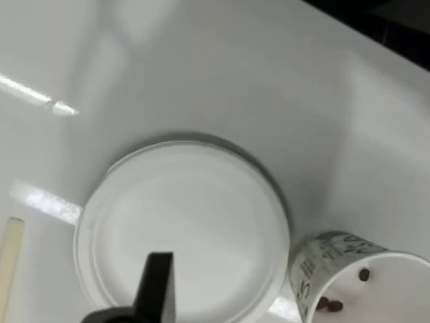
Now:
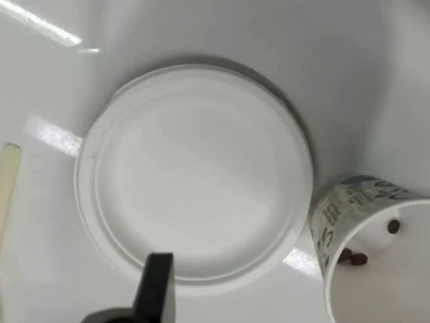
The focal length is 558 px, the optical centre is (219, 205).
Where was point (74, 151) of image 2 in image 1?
[72, 222]
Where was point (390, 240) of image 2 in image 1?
[362, 287]
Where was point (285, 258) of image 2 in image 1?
[269, 308]
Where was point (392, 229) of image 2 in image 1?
[363, 277]
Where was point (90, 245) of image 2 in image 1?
[89, 307]
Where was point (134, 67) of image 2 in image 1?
[125, 145]
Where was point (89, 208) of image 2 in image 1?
[88, 273]
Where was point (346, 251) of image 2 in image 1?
[323, 299]
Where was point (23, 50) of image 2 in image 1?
[26, 134]
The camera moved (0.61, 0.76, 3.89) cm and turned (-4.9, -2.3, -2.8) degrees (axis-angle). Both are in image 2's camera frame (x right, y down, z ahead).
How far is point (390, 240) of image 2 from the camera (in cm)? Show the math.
Match in image 1: (362, 287)
Lens distortion: small
Without the rotation = (362, 287) rotated by (4.9, 2.3, 2.8) degrees = (382, 247)
Shift in x = 382 − 390 = -8 px, too small to triangulate
Estimated depth ≈ 37.8 cm
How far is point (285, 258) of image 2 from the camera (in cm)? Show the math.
Match in image 1: (269, 308)
Lens distortion: small
Without the rotation = (269, 308) rotated by (4.9, 2.3, 2.8) degrees = (287, 262)
Shift in y = 262 − 258 = 4 px, too small to triangulate
Estimated depth ≈ 38.2 cm
